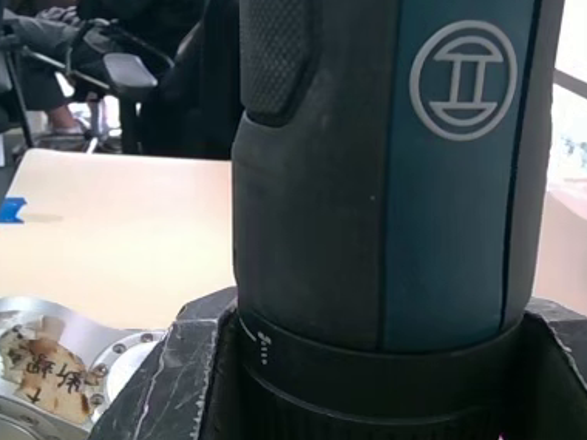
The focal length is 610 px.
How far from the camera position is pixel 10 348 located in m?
0.226

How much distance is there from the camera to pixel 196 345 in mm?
73

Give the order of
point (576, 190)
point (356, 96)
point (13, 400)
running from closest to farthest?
point (356, 96)
point (13, 400)
point (576, 190)

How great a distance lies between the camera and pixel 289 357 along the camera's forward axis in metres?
0.072

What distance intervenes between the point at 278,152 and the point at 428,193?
1.7 centimetres

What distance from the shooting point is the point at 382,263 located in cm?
6.5

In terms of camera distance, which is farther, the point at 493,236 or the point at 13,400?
the point at 13,400

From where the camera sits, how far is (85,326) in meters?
0.244

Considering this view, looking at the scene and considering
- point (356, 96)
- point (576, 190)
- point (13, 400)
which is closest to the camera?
point (356, 96)

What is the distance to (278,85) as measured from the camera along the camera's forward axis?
66 mm

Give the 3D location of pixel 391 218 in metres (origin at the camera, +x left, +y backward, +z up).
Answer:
(-0.010, -0.064, 0.000)

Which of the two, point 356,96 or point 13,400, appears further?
point 13,400

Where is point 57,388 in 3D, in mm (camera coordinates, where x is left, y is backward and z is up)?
(85, -224, -61)

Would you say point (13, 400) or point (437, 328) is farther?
point (13, 400)

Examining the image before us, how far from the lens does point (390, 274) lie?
0.214 feet

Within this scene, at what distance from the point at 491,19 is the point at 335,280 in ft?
0.103

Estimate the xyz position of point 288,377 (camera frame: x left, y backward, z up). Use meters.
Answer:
(0.000, -0.073, -0.019)

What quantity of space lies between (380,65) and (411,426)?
41 mm

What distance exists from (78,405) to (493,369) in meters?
0.189

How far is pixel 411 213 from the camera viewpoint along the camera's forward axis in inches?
2.50

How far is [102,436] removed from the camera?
0.063 meters
